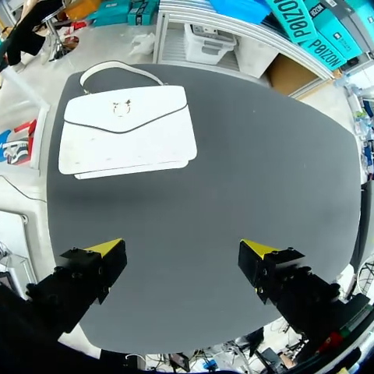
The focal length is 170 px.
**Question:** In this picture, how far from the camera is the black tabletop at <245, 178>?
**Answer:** 307 mm

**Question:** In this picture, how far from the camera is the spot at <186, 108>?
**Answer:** 222 mm

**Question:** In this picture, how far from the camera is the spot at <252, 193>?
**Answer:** 310 mm

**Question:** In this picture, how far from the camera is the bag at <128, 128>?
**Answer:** 200 mm

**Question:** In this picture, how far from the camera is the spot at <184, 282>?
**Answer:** 278 mm

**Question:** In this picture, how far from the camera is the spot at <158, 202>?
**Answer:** 270 mm

